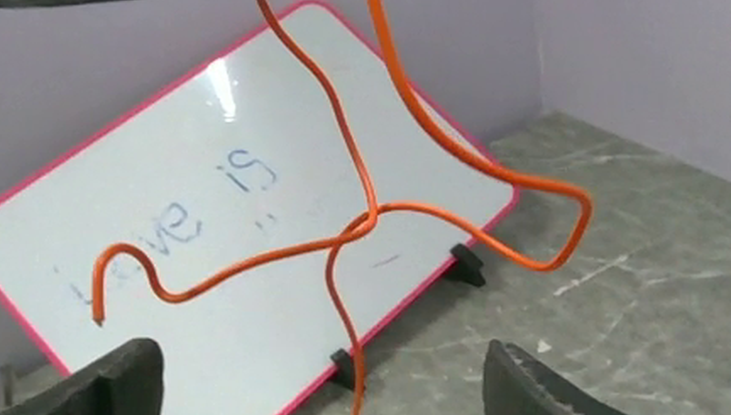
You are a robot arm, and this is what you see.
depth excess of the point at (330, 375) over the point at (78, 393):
49 cm
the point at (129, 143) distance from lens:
66 cm
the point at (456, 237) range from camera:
67 cm
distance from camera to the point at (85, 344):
57 cm
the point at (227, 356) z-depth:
59 cm
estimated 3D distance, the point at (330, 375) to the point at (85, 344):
20 cm
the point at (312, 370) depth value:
60 cm
